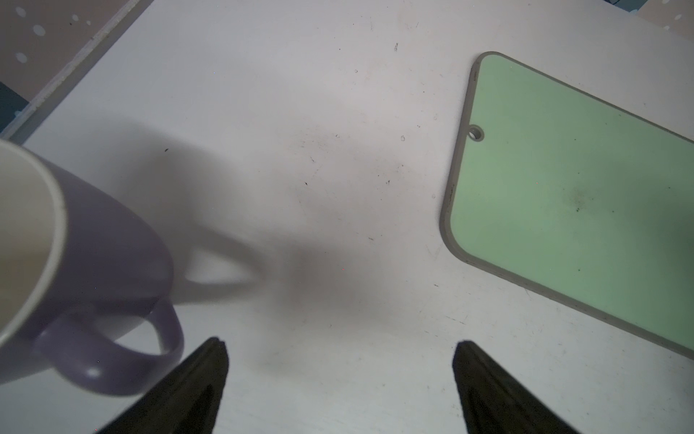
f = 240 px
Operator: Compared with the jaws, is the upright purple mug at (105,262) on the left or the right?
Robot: left
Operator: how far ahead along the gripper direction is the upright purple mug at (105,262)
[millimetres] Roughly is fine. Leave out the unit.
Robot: 16
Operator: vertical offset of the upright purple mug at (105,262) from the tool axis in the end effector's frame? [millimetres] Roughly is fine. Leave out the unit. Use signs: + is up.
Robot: 28
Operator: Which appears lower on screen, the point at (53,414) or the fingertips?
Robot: the point at (53,414)
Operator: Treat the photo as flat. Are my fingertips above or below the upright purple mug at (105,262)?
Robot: below
